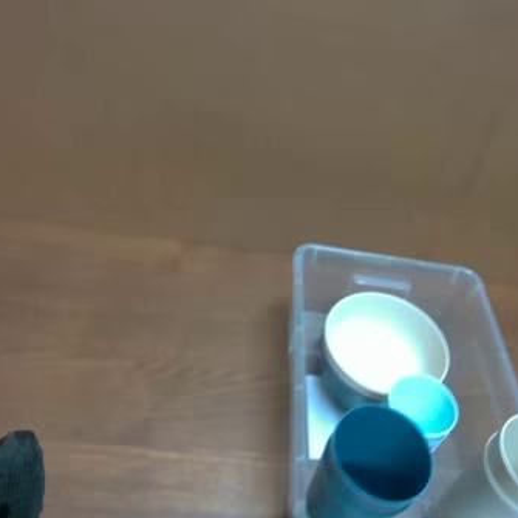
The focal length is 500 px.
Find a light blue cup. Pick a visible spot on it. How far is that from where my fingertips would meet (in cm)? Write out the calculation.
Where the fingertips would meet: at (289, 457), depth ≈ 9.5 cm
Light blue cup: at (421, 399), depth ≈ 56.6 cm
Forward = object depth - fingertip depth = 56.6 - 9.5 = 47.1 cm
Right of the fingertips ≈ 14.3 cm
Down from the fingertips ≈ 10.1 cm
Total distance = sqrt(forward^2 + right^2 + down^2) = sqrt(47.1^2 + 14.3^2 + 10.1^2) = 50.2 cm
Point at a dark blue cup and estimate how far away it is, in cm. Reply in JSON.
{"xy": [373, 473], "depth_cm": 50.8}
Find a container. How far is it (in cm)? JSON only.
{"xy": [334, 272], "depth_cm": 72.2}
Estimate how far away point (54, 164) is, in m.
0.739
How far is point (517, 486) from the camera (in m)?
0.440
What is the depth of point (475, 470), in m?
0.496
